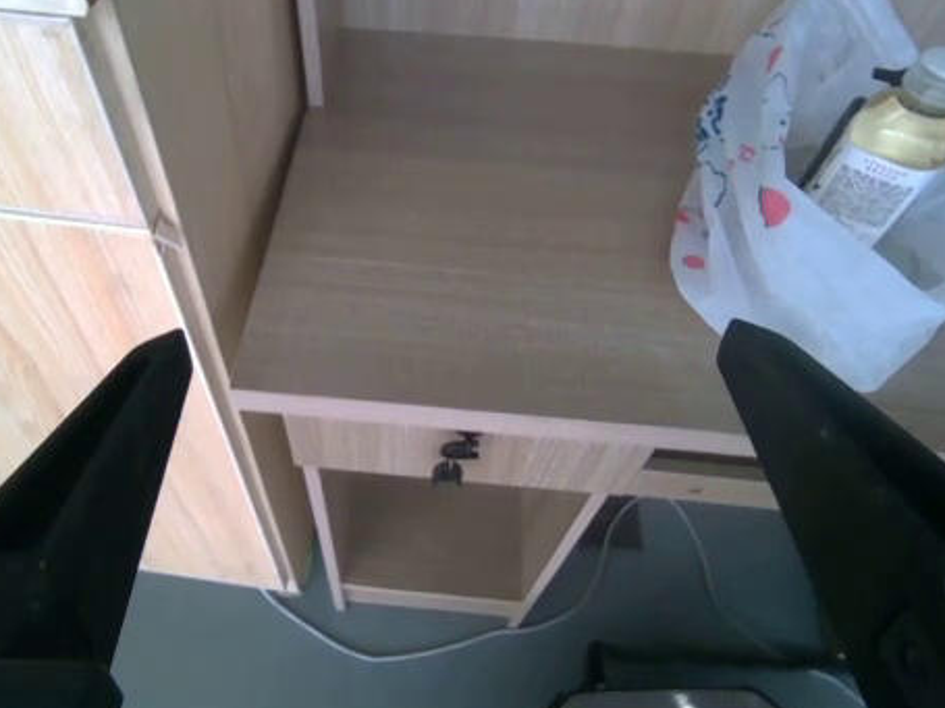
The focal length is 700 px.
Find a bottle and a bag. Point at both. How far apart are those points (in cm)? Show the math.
Bottle: pixel (894, 148), depth: about 42.8 cm
Bag: pixel (773, 268), depth: about 45.6 cm
Gap across the image: about 9.4 cm
Depth gap = 45.6 - 42.8 = 2.8 cm
Distance = sqrt(gap across the image^2 + depth gap^2) = sqrt(9.4^2 + 2.8^2) = 9.8 cm
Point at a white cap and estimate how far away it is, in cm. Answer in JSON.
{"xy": [943, 77], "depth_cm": 39.7}
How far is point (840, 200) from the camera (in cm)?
46.6
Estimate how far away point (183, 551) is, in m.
0.909
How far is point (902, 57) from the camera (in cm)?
53.3
